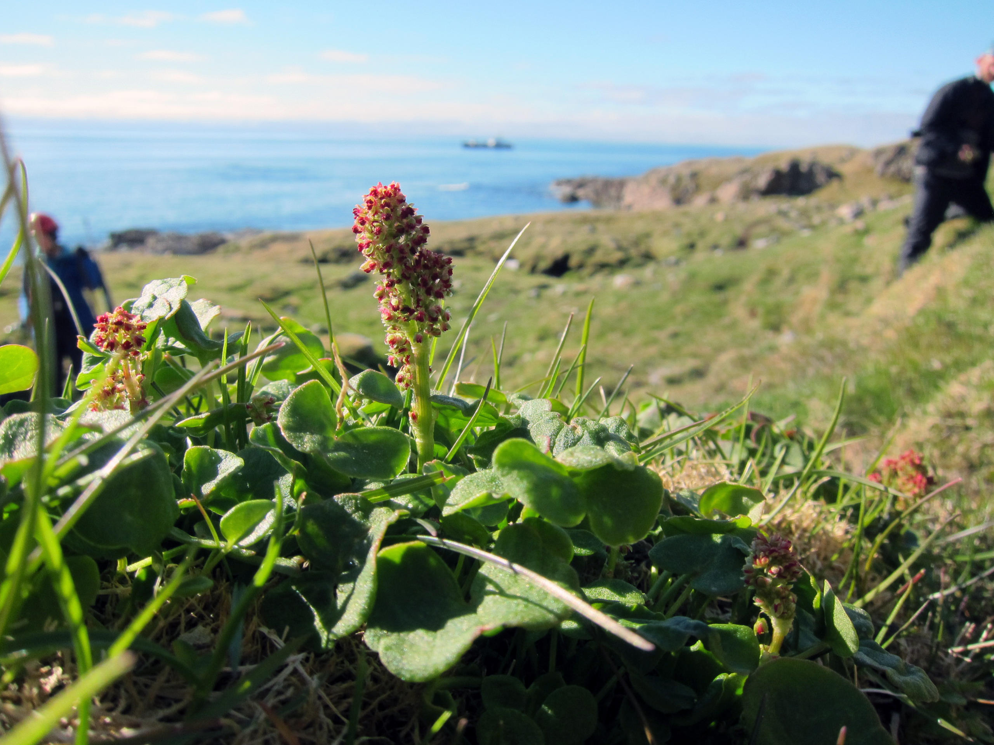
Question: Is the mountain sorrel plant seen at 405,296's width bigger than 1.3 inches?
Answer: no

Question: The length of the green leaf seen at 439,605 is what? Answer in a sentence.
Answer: Physically, the green leaf seen at 439,605 is about 1.6 inches in length.

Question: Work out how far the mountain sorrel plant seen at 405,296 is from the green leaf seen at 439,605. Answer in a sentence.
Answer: The distance separating the mountain sorrel plant seen at 405,296 and the green leaf seen at 439,605 is roughly 2.6 inches.

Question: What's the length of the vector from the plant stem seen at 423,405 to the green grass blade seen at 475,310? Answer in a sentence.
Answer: The direct distance between the plant stem seen at 423,405 and the green grass blade seen at 475,310 works out to 1.6 inches.

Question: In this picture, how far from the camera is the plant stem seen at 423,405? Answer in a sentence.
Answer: The plant stem seen at 423,405 is at a depth of 8.0 inches.

